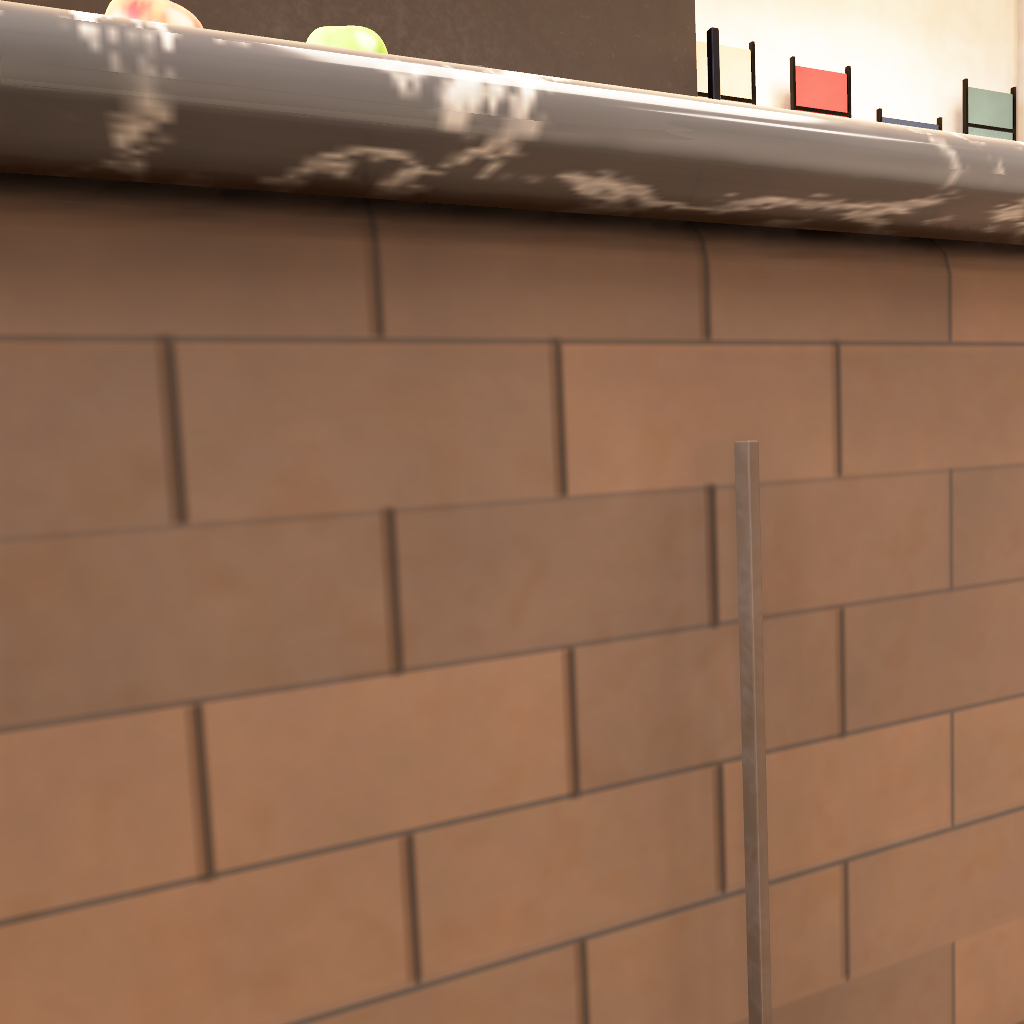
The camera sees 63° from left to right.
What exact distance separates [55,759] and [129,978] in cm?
17.0

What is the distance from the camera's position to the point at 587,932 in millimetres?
732

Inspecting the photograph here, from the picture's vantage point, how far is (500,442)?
67.5 centimetres

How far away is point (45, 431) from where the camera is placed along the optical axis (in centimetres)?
55.2

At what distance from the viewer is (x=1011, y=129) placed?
6224 millimetres

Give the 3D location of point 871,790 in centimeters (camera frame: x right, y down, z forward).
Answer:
(37.0, 28.7, 85.1)

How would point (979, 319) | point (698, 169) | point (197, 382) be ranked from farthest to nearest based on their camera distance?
point (979, 319) → point (698, 169) → point (197, 382)

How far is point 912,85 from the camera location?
19.996 ft

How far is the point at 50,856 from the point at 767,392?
27.05 inches

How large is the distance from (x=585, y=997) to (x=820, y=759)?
31.7cm

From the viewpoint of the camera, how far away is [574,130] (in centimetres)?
57.2

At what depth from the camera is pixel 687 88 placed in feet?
14.468

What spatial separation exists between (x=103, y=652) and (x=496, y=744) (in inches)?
12.17

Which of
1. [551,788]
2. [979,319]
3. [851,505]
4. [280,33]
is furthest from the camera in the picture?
[280,33]

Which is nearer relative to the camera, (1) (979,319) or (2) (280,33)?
(1) (979,319)

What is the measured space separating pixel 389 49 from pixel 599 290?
12.174ft

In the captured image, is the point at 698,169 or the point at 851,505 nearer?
the point at 698,169

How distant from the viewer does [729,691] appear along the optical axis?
776mm

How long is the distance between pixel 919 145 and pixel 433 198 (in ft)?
1.326

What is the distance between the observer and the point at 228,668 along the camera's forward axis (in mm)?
604

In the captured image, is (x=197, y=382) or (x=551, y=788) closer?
(x=197, y=382)

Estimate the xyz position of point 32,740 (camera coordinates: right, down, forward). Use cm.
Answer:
(-32.4, 15.4, 55.9)

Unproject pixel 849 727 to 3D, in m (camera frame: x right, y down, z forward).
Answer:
(0.341, 0.218, 0.835)
